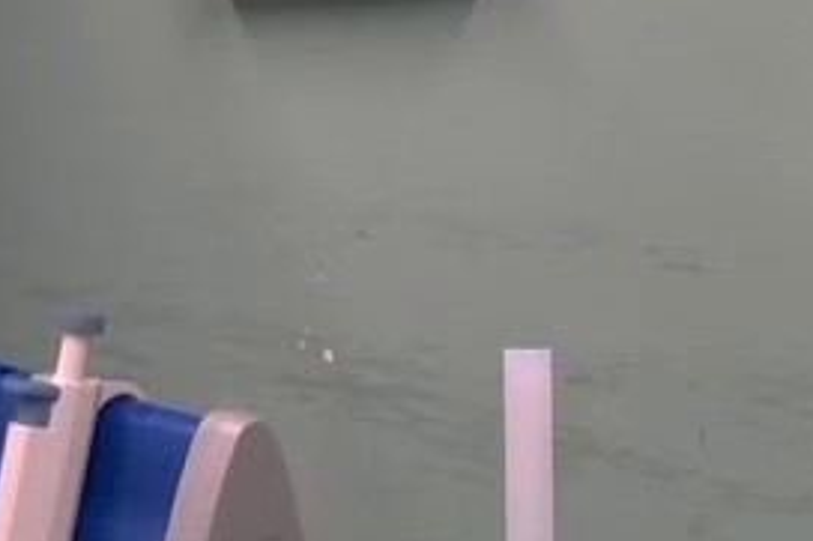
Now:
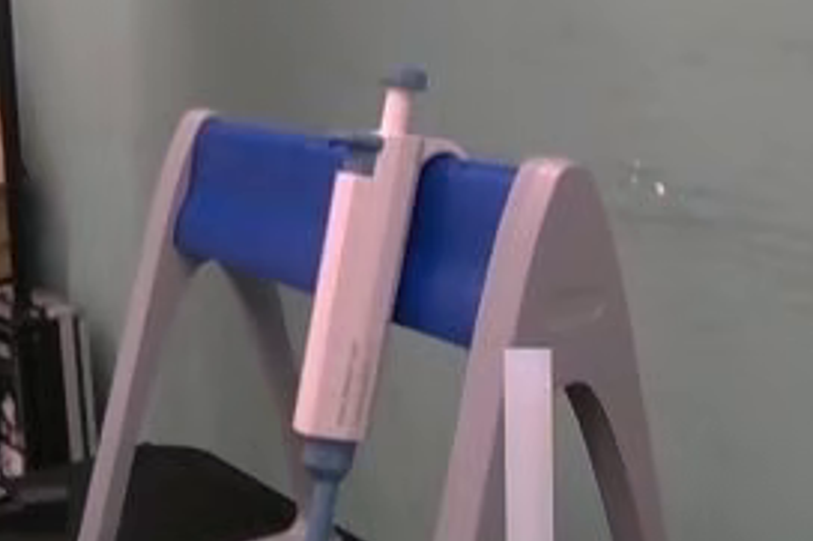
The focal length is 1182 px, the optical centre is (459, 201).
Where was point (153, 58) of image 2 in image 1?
out of view
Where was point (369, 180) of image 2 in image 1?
[44, 432]
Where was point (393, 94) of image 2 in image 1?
[69, 339]
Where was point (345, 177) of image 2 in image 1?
[18, 429]
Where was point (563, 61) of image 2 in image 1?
[232, 226]
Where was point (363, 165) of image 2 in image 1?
[37, 417]
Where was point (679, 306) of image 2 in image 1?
[347, 470]
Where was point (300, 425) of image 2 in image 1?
out of view
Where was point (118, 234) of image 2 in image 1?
out of view
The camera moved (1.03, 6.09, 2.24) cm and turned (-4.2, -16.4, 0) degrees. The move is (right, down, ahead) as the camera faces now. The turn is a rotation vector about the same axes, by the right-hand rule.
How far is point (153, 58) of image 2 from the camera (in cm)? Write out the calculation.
Match in image 1: out of view, so can't triangulate
Depth by eye ≈ 148.5 cm
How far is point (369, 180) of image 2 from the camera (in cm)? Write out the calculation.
Match in image 1: (44, 432)
Lens distortion: small
With the camera's turn undone = (44, 432) rotated by (4.2, 16.4, 0) degrees = (401, 332)
Shift in y = 332 − 180 = 152 px
Pixels from centre = 332 − 201 = 131 px
Depth = (focal length × move down − pixels from centre × move ahead) ÷ shift = (1182 × 6.09 − 131 × 2.24) ÷ 152 = (7198.38 − 293.44) ÷ 152 = 6904.94 ÷ 152 = 45.4 cm
